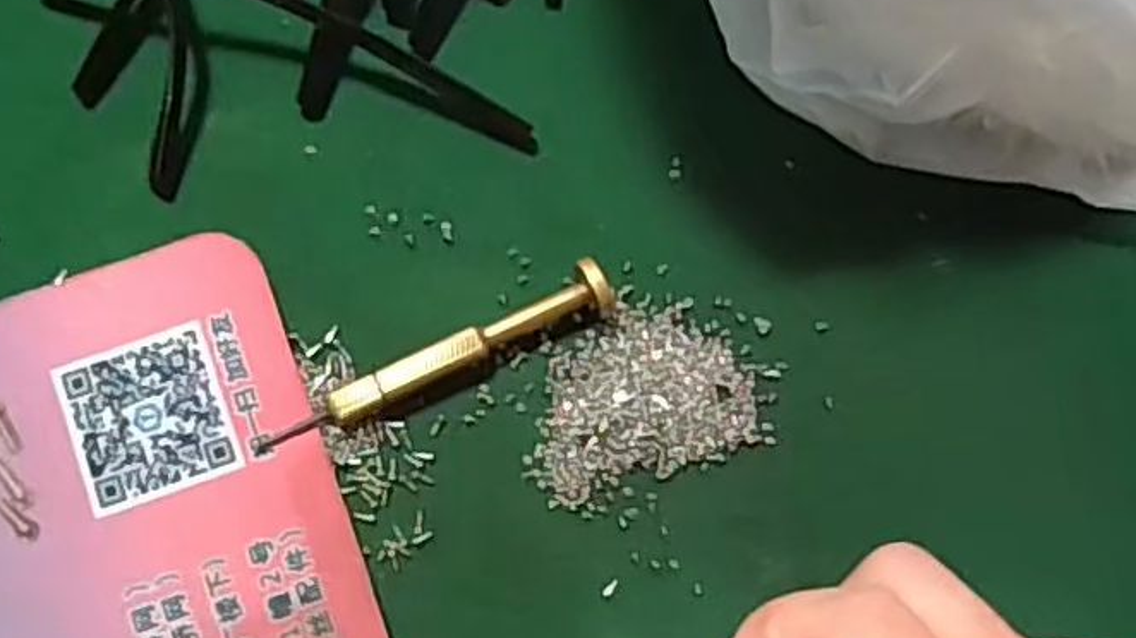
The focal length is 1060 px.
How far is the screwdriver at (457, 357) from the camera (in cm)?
26.9
